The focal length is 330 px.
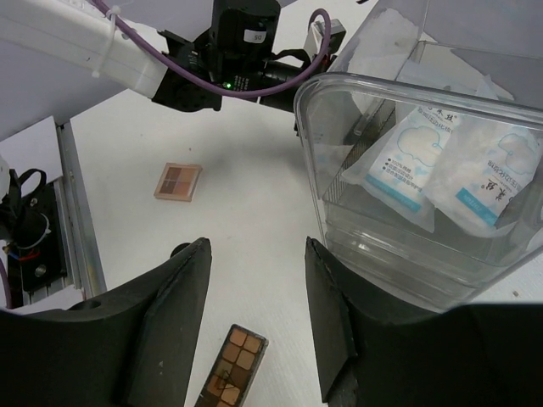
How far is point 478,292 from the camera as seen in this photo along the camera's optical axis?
345mm

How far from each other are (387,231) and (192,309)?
0.276m

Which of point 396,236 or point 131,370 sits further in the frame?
point 396,236

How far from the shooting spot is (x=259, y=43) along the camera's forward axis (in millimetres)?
351

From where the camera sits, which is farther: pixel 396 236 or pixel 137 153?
pixel 137 153

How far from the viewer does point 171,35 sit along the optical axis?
1.266 ft

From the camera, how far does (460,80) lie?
0.386 meters

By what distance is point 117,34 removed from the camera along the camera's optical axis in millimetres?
338

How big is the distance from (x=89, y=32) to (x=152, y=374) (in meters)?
0.356

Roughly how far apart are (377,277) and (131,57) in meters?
0.393

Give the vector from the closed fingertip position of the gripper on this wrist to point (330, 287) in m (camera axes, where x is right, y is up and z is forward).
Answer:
(0.022, -0.005, -0.058)

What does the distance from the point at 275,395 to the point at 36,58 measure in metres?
0.742

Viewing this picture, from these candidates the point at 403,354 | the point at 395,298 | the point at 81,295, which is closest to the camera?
the point at 403,354

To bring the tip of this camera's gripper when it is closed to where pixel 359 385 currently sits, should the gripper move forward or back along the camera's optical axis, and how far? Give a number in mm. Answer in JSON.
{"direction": "back", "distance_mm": 82}

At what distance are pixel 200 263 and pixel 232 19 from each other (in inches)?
11.43

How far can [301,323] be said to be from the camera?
1.401 ft

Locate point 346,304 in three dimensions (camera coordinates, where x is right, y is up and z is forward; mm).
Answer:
(17, -22, 77)

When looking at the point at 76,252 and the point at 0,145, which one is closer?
the point at 76,252

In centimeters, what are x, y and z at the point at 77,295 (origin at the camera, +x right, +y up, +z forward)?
(-30.3, -13.6, 51.4)

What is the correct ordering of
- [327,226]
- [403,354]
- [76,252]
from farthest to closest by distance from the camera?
[76,252] > [327,226] > [403,354]

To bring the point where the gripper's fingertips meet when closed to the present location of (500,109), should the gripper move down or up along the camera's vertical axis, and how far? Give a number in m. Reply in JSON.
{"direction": "up", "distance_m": 0.064}

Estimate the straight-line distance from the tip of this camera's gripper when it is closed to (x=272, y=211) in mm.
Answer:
363

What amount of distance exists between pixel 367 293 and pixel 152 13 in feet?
2.549

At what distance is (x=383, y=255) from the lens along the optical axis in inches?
15.20

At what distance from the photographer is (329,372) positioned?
0.295 ft

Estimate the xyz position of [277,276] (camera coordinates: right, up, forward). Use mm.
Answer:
(9, -95, 463)

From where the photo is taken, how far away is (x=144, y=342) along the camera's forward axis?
0.237 ft
